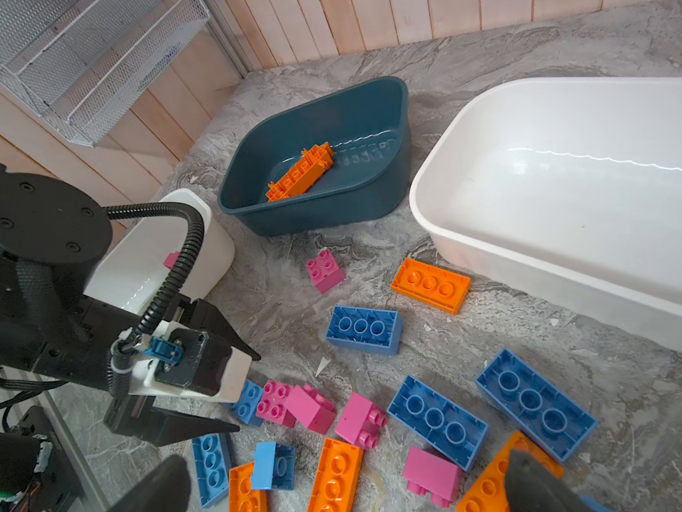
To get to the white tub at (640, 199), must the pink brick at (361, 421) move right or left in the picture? right
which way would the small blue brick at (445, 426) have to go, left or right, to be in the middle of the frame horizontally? left
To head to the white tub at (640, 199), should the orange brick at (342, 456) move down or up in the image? up
